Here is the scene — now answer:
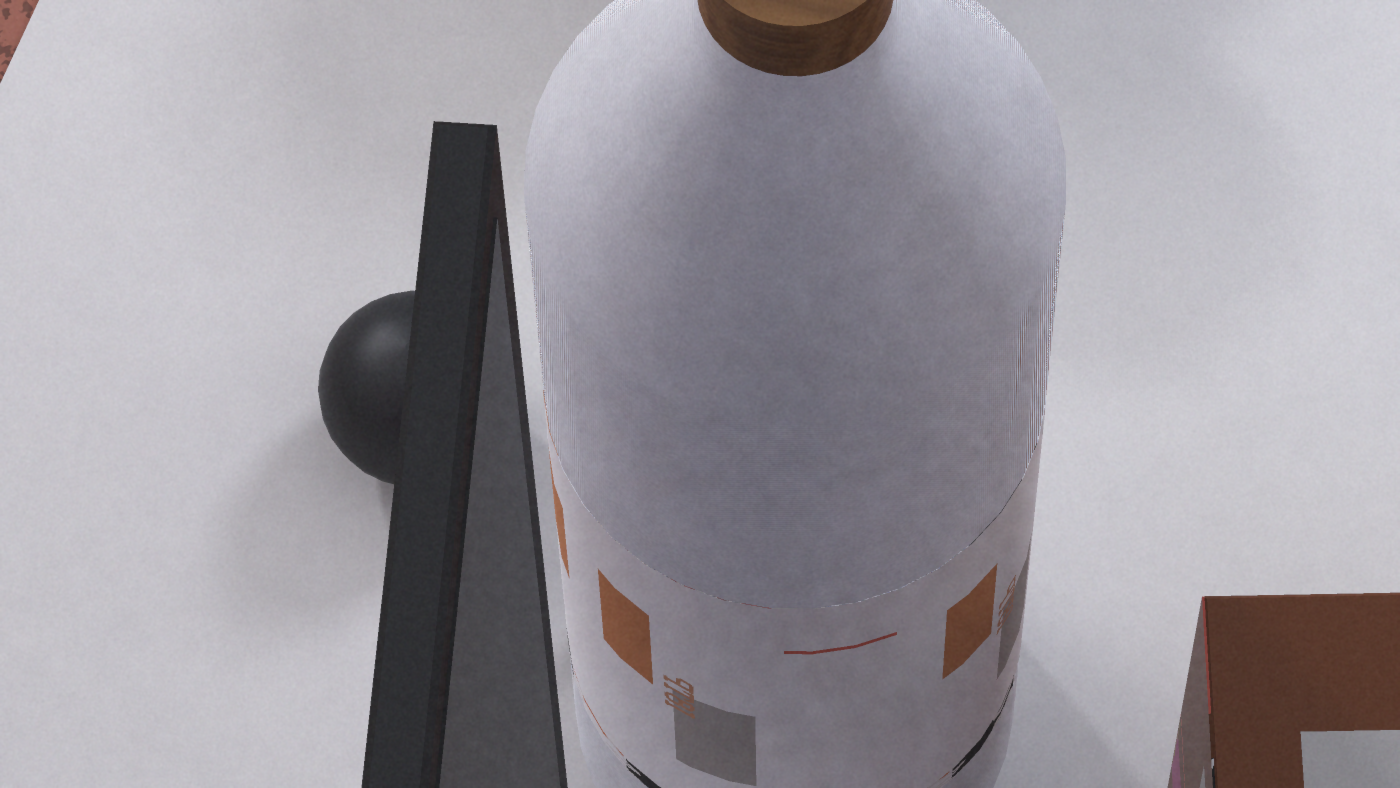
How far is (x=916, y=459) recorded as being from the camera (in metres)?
0.89

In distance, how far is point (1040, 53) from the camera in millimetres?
1151

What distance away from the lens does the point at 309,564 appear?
1.10 m

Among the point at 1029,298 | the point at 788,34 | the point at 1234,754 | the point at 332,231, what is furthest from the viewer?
the point at 332,231

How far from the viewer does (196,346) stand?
1125 millimetres

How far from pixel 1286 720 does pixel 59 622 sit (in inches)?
10.89

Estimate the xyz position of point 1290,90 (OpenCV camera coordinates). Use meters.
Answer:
(0.125, -0.064, 1.146)

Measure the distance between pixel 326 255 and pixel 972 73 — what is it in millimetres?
307

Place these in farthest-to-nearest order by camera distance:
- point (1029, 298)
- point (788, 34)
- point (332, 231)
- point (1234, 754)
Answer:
point (332, 231), point (1234, 754), point (1029, 298), point (788, 34)

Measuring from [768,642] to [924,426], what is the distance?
0.08 meters

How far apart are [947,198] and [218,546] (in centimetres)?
30.0

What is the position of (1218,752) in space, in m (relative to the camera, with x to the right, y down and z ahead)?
(0.091, 0.063, 0.948)

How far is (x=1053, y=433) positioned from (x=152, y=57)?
0.685 feet

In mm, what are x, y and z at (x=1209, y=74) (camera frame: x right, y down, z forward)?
(108, -68, 1148)

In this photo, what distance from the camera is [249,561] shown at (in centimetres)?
110.5

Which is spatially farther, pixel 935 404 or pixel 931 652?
pixel 931 652

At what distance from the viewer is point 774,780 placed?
100.8 centimetres

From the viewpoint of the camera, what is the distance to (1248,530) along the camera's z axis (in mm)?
1105

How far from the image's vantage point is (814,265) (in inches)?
33.16

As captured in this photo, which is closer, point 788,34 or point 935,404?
point 788,34

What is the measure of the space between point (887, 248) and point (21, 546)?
0.32 metres

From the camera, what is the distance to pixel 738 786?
1014mm

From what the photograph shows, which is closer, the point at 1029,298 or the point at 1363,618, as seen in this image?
the point at 1029,298
